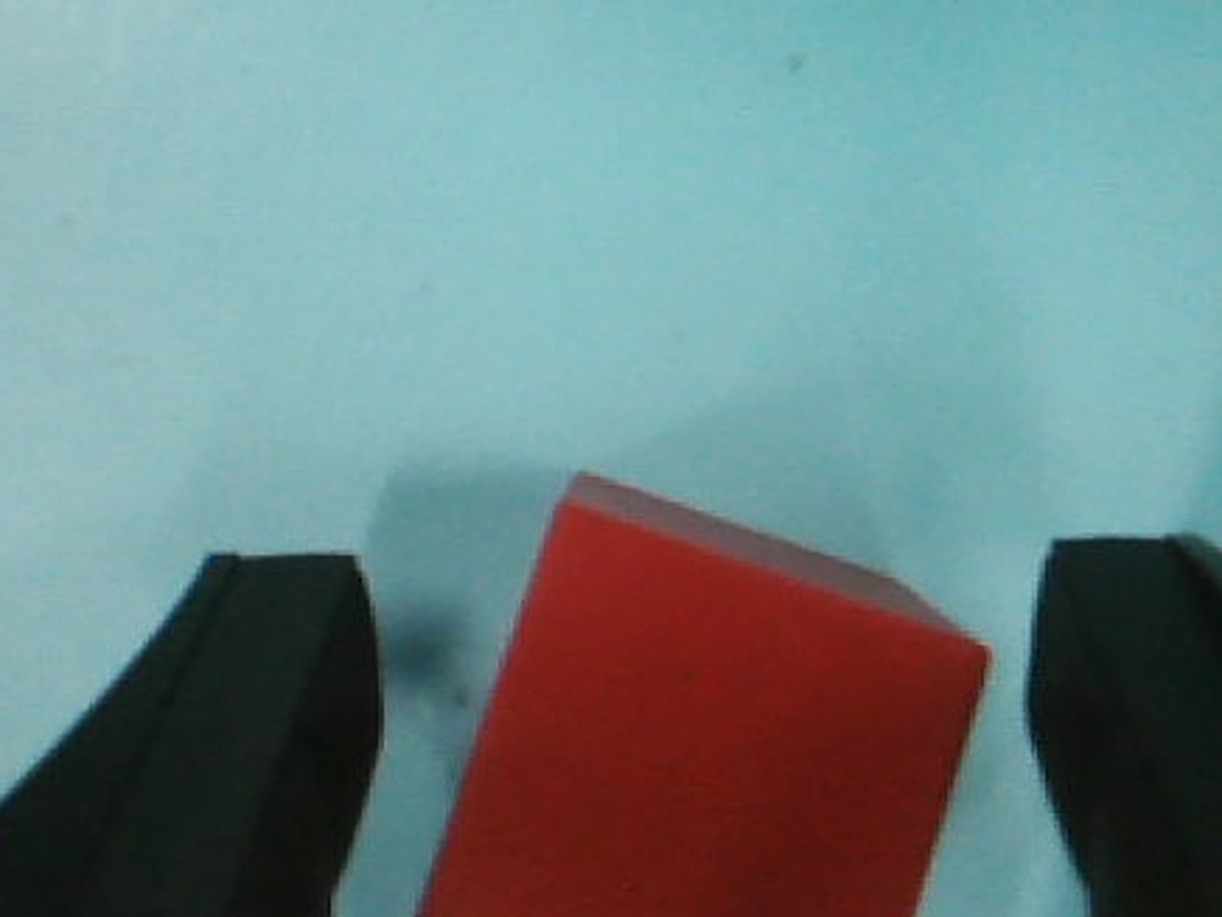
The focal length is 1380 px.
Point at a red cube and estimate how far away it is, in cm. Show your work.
Pixel: (704, 792)
Endpoints: (488, 715), (926, 863)
Size in the image = sqrt((926 - 488)^2 + (863 - 715)^2) = 462 px
Actual size ≈ 3.7 cm
Depth = focal length * actual size / size in the image = 1380 * 3.7 / 462 = 11.1 cm
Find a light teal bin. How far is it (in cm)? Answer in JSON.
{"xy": [929, 105], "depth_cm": 15.6}
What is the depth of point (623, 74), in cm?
15.5
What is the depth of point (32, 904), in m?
0.075
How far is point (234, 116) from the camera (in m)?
0.151
